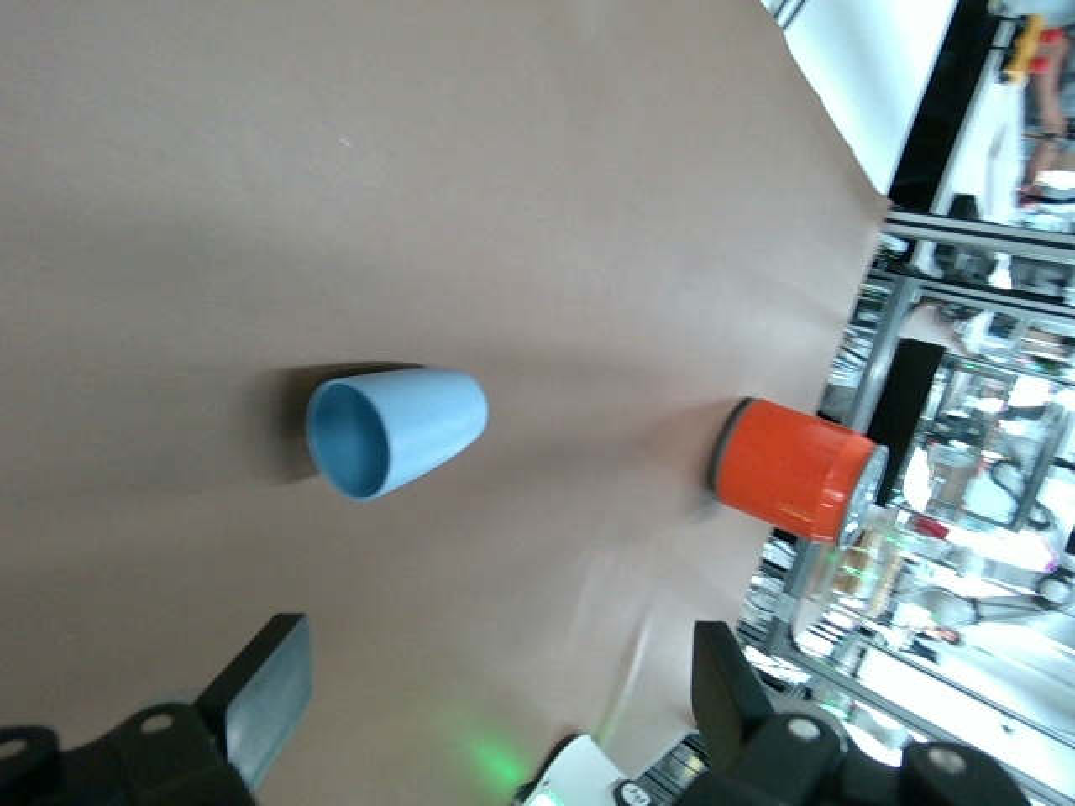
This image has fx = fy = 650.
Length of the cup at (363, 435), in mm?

119 mm.

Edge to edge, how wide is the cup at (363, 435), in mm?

69 mm.

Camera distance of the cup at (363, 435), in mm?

419 mm.

